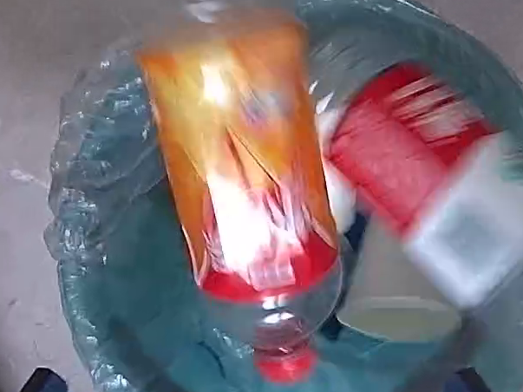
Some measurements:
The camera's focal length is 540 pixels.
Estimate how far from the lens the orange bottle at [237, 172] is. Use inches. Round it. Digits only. 7
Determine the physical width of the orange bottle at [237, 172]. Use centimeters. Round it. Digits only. 6
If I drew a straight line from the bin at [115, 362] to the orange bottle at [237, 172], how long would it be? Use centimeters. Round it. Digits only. 11
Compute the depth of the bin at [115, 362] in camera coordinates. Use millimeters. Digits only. 230
